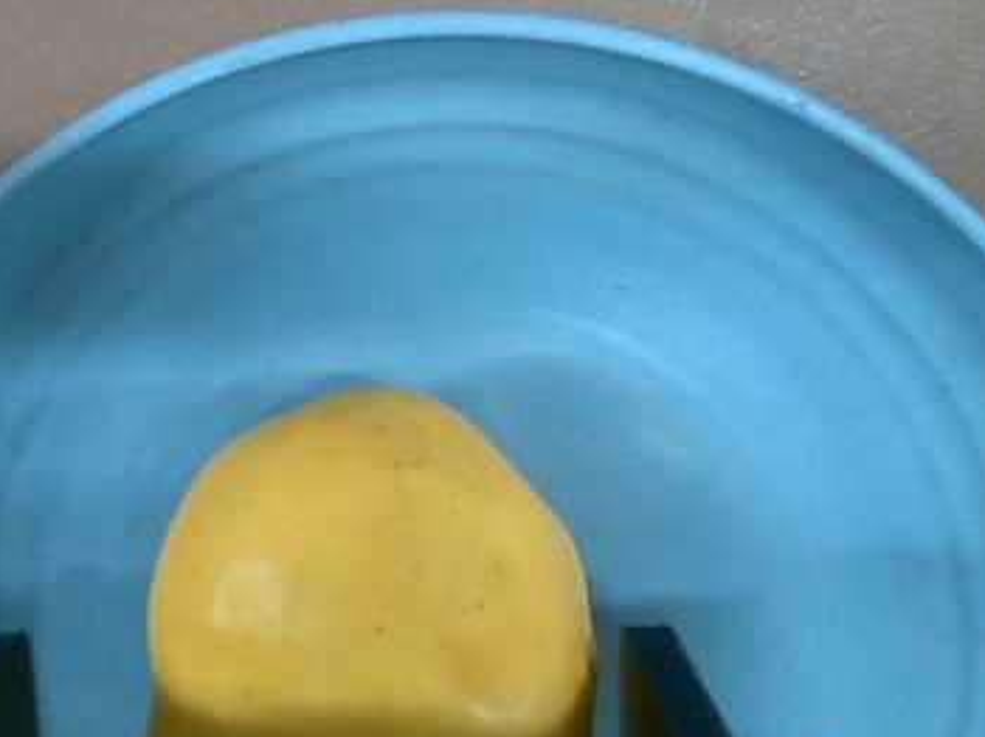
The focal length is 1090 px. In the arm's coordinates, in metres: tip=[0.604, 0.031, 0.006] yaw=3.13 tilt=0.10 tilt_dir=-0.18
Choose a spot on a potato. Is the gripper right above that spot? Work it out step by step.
Potato: at (370, 676)
Going straight down, the gripper lands at: (329, 667)
Offset right in the picture: about 0.012 m
Offset up in the picture: about 0.018 m
Picture right, in the arm's axes = (cos(yaw), sin(yaw)) = (cos(3.13), sin(3.13)) = (-1.000, 0.012)
Picture up, in the arm's axes = (-sin(yaw), cos(yaw)) = (-0.012, -1.000)
Move = offset right * picture right + offset up * picture up = 0.012 * (-1.000, 0.012) + 0.018 * (-0.012, -1.000) = (-0.012, -0.018) m
Goal = tip + move = (0.604, 0.031) + (-0.012, -0.018) = (0.592, 0.013) m
Distance to move = sqrt((-0.012)^2 + (-0.018)^2) = 0.022 m
Lined up (within 0.02 m)? 0.022 >= 0.02, so no
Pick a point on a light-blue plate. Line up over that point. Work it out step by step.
Light-blue plate: at (817, 350)
Going straight down, the gripper lands at: (329, 667)
Offset right in the picture: about 0.071 m
Offset up in the picture: about 0.049 m
Picture right, in the arm's axes = (cos(yaw), sin(yaw)) = (cos(3.13), sin(3.13)) = (-1.000, 0.012)
Picture up, in the arm's axes = (-sin(yaw), cos(yaw)) = (-0.012, -1.000)
Move = offset right * picture right + offset up * picture up = 0.071 * (-1.000, 0.012) + 0.049 * (-0.012, -1.000) = (-0.072, -0.048) m
Goal = tip + move = (0.604, 0.031) + (-0.072, -0.048) = (0.532, -0.017) m
Distance to move = sqrt((-0.072)^2 + (-0.048)^2) = 0.087 m
Already lined up (within 0.02 m)? 0.087 >= 0.02, so no
